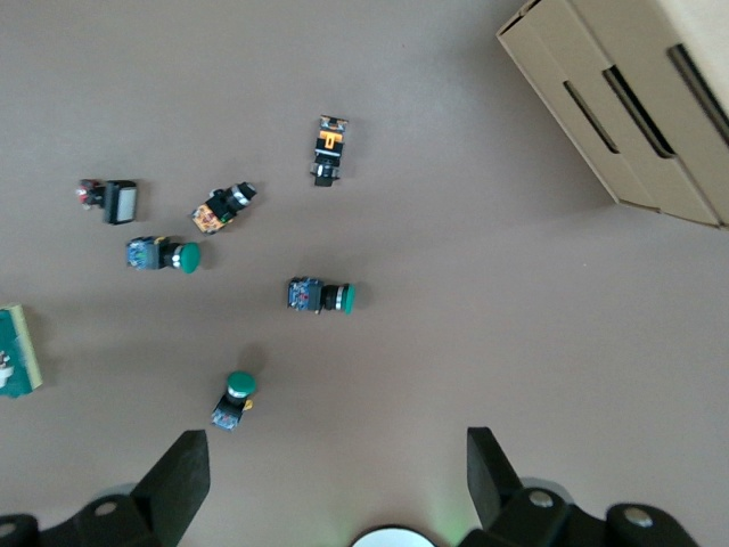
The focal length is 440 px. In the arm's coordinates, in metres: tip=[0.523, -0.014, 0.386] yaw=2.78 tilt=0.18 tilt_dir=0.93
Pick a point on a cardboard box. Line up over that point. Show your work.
Cardboard box: at (637, 103)
Where the gripper would land: (370, 234)
Offset right in the image ≈ 0.211 m
Offset up in the image ≈ 0.133 m
Image right, in the arm's axes = (cos(yaw), sin(yaw)) = (cos(2.78), sin(2.78)) = (-0.935, 0.354)
Image up, in the arm's axes = (-sin(yaw), cos(yaw)) = (-0.354, -0.935)
Move = offset right × image right + offset up × image up = 0.211 × (-0.935, 0.354) + 0.133 × (-0.354, -0.935) = (-0.244, -0.050) m
Target = tip + move = (0.523, -0.014) + (-0.244, -0.050) = (0.279, -0.064) m
Distance to move = √((-0.244)² + (-0.050)²) = 0.249 m
Lined up to begin with (within 0.02 m)? 0.249 ≥ 0.02, so no
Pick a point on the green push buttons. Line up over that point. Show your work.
Green push buttons: at (321, 296)
Where the gripper would land: (370, 234)
Offset right in the image ≈ -0.060 m
Offset up in the image ≈ -0.073 m
Image right, in the arm's axes = (cos(yaw), sin(yaw)) = (cos(2.78), sin(2.78)) = (-0.935, 0.354)
Image up, in the arm's axes = (-sin(yaw), cos(yaw)) = (-0.354, -0.935)
Move = offset right × image right + offset up × image up = -0.060 × (-0.935, 0.354) + (-0.073) × (-0.354, -0.935) = (0.082, 0.047) m
Target = tip + move = (0.523, -0.014) + (0.082, 0.047) = (0.605, 0.033) m
Distance to move = √(0.082² + 0.047²) = 0.095 m
Lined up to begin with (within 0.02 m)? 0.095 ≥ 0.02, so no
